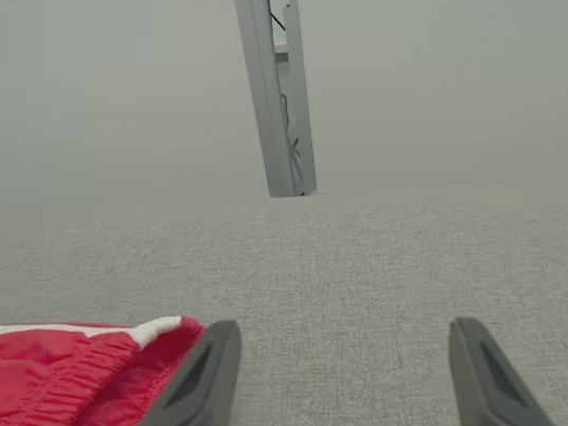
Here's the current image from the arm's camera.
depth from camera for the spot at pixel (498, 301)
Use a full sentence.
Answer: The distance between the lens and the spot at pixel (498, 301) is 0.248 metres.
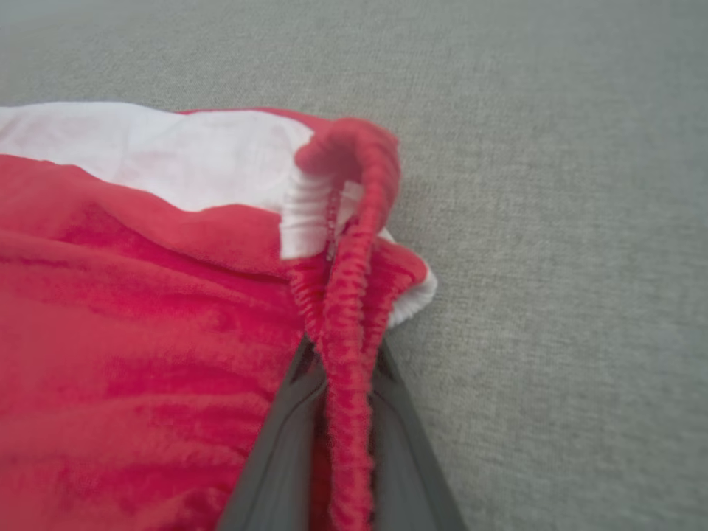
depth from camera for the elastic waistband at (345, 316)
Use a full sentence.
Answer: The distance between the lens and the elastic waistband at (345, 316) is 0.075 metres.
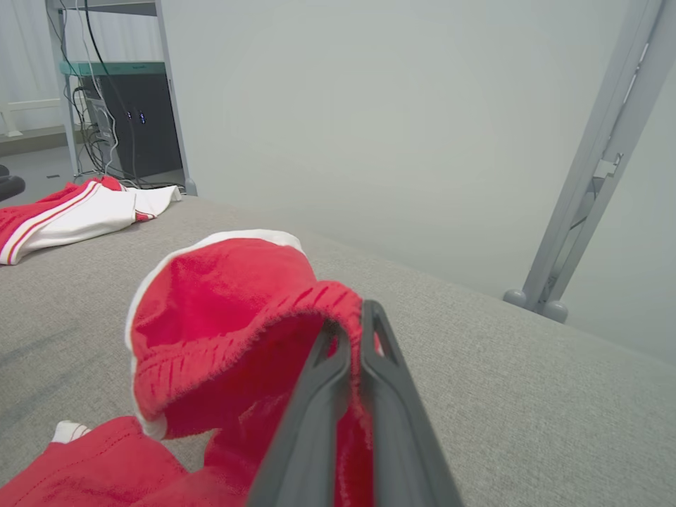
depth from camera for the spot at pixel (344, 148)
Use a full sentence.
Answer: The distance between the lens and the spot at pixel (344, 148) is 0.742 metres.
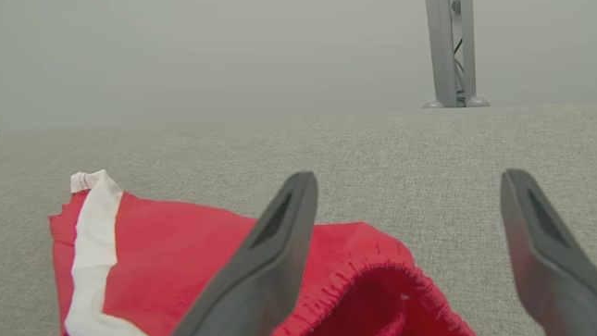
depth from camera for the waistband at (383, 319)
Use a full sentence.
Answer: The distance between the lens and the waistband at (383, 319) is 0.189 metres.
